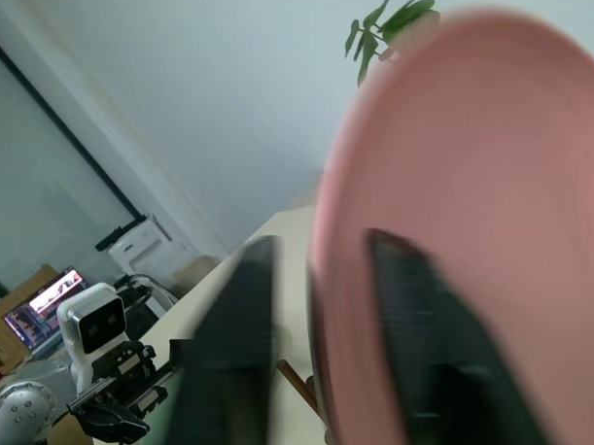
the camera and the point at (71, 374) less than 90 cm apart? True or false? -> true
